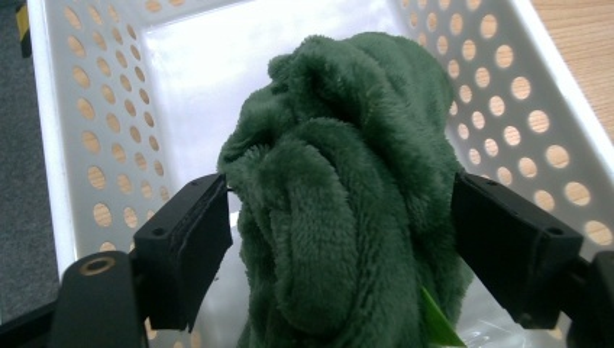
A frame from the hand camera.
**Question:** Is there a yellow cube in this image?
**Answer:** no

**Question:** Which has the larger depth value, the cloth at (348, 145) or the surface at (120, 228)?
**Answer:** surface at (120, 228)

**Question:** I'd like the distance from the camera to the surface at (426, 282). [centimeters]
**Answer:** 9.2

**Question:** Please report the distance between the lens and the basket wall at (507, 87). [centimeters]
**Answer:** 12.3

